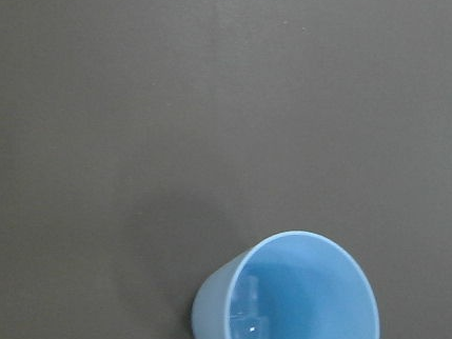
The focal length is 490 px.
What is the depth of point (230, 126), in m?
0.323
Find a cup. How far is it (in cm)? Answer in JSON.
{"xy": [285, 304], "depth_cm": 27.8}
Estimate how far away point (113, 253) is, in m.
0.273
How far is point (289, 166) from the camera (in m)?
0.325
